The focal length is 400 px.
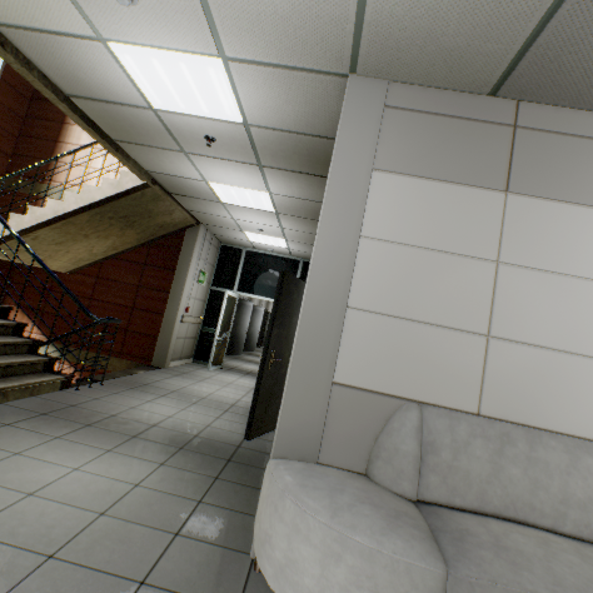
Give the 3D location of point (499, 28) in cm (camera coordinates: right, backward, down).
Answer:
(116, -217, -154)

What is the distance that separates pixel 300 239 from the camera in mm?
8585

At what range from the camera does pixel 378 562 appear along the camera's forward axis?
1.77m

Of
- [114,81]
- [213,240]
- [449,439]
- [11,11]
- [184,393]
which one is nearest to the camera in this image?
[449,439]

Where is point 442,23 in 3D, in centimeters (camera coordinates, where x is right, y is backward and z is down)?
(85, -221, -160)

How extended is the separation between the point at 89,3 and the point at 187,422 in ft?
14.4

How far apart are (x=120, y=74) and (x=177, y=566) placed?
3.77m

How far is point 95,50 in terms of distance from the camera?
3151 mm

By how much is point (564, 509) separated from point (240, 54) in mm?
3530

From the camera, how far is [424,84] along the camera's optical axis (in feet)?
9.11

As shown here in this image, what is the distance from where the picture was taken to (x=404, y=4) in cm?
213

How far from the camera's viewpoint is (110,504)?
111 inches

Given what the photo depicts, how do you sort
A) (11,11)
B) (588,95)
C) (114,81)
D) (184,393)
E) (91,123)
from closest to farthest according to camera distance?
(588,95)
(11,11)
(114,81)
(91,123)
(184,393)

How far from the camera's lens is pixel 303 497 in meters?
2.07

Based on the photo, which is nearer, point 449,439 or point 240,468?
point 449,439

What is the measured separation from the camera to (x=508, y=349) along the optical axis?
2.63 meters

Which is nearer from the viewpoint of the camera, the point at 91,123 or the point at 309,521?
the point at 309,521

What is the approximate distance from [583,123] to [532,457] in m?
2.26

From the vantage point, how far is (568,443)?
8.01 ft

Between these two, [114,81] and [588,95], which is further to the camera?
[114,81]

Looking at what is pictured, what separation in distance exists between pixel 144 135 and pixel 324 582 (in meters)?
4.72

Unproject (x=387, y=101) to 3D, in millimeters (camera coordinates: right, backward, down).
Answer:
(664, -2825, -1435)

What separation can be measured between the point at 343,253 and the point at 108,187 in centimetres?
521
